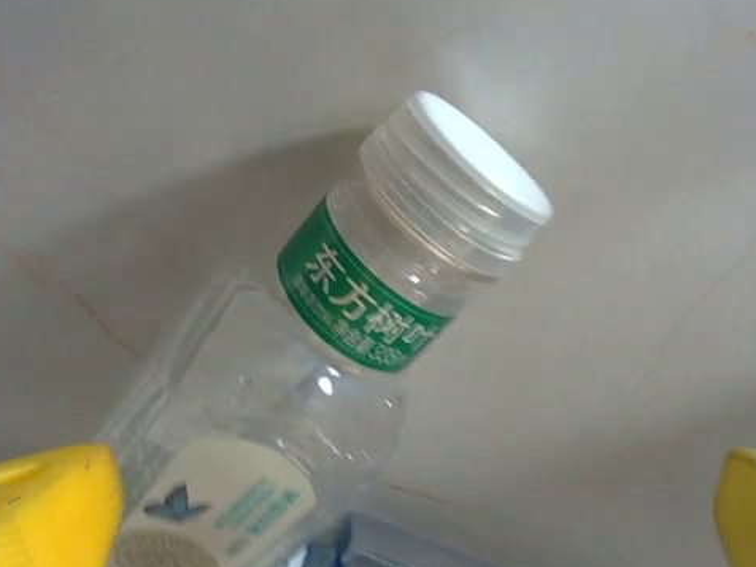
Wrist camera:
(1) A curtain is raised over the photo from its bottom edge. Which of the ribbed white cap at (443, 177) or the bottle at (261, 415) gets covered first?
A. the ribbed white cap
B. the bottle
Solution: B
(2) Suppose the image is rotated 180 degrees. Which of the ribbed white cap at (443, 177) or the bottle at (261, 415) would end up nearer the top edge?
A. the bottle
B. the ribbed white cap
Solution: A
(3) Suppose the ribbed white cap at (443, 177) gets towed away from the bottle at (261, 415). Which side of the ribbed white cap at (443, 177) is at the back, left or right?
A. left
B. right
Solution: A
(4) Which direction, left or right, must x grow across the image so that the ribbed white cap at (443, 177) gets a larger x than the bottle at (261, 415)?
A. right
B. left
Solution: A
